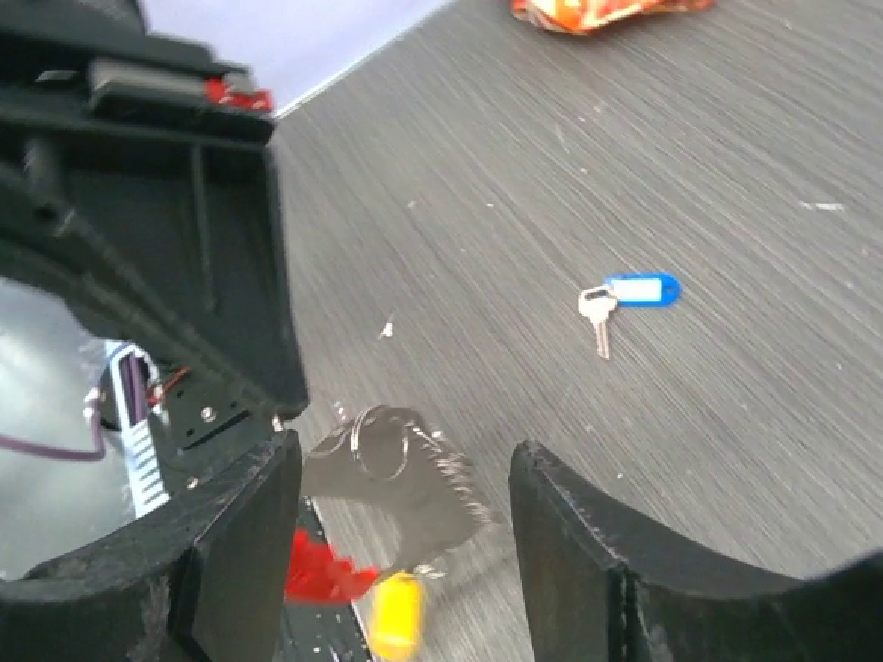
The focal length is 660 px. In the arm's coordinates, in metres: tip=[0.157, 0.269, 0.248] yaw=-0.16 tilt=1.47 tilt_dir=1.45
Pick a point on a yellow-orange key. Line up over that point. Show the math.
Yellow-orange key: pixel (398, 593)
Going straight down, the gripper lands at: (568, 644)
Error right in the picture ~ -0.080 m
Error up in the picture ~ 0.025 m
Picture right, in the arm's axes = (cos(yaw), sin(yaw)) = (cos(-0.16), sin(-0.16)) = (0.987, -0.159)
Picture up, in the arm's axes = (-sin(yaw), cos(yaw)) = (0.159, 0.987)
Move = error right * picture right + error up * picture up = -0.080 * (0.987, -0.159) + 0.025 * (0.159, 0.987) = (-0.075, 0.037) m
Goal = tip + move = (0.157, 0.269) + (-0.075, 0.037) = (0.082, 0.306) m
Distance to move = sqrt((-0.075)**2 + 0.037**2) = 0.084 m
Lined up to begin with (within 0.02 m)? 0.084 >= 0.02, so no
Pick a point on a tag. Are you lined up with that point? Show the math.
Tag: pixel (643, 290)
Going straight down, the gripper lands at: (568, 644)
Error right in the picture ~ 0.077 m
Error up in the picture ~ 0.204 m
Picture right, in the arm's axes = (cos(yaw), sin(yaw)) = (cos(-0.16), sin(-0.16)) = (0.987, -0.159)
Picture up, in the arm's axes = (-sin(yaw), cos(yaw)) = (0.159, 0.987)
Move = error right * picture right + error up * picture up = 0.077 * (0.987, -0.159) + 0.204 * (0.159, 0.987) = (0.108, 0.189) m
Goal = tip + move = (0.157, 0.269) + (0.108, 0.189) = (0.265, 0.458) m
Distance to move = sqrt(0.108**2 + 0.189**2) = 0.218 m
Lined up (within 0.02 m)? 0.218 >= 0.02, so no
